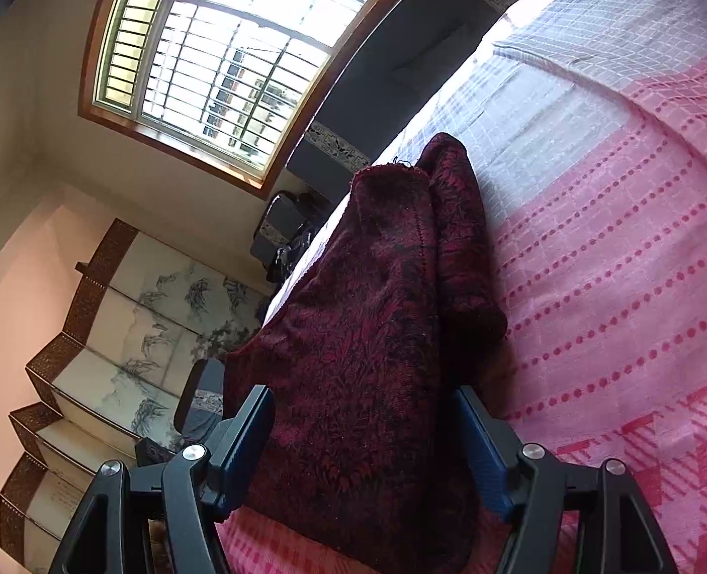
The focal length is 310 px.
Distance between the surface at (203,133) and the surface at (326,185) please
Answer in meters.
1.09 m
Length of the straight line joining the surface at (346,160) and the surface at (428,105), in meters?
1.02 m
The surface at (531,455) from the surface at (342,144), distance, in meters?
1.50 m
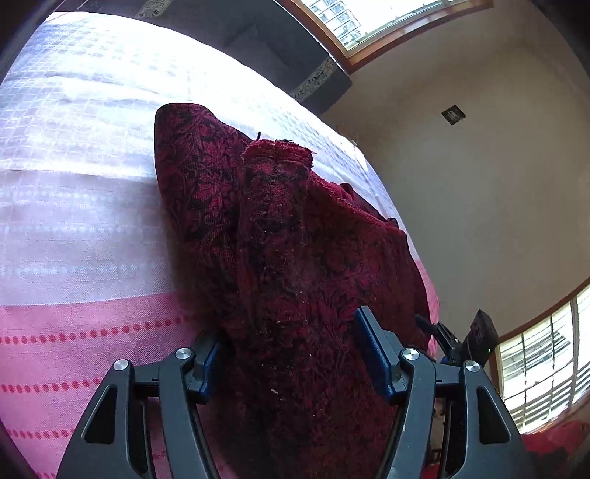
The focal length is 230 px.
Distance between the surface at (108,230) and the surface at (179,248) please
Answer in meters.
0.05 m
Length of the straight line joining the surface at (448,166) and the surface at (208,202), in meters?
2.06 m
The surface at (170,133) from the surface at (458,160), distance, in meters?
2.10 m
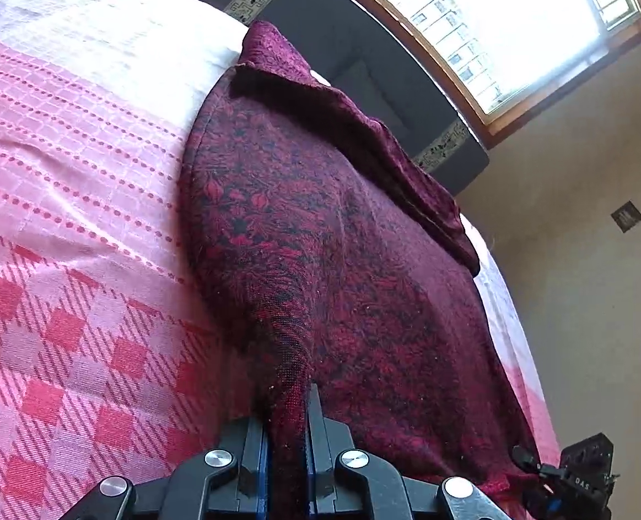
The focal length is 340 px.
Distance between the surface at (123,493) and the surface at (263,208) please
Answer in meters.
0.15 m
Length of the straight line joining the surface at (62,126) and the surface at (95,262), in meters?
0.09 m
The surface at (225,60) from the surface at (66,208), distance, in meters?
0.31 m
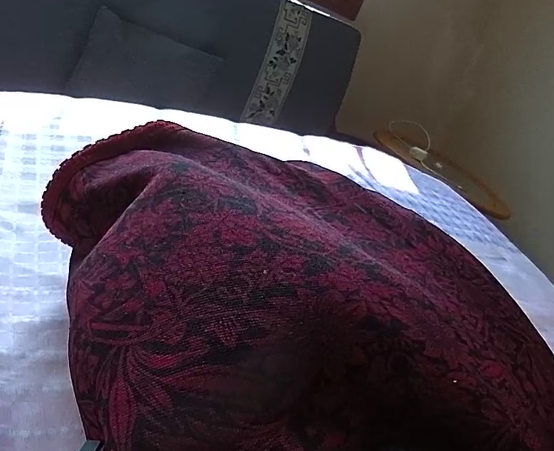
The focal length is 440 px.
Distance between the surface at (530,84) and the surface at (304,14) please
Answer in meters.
1.04 m
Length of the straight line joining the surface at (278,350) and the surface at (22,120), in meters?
0.39 m
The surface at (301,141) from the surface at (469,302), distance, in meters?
0.47 m
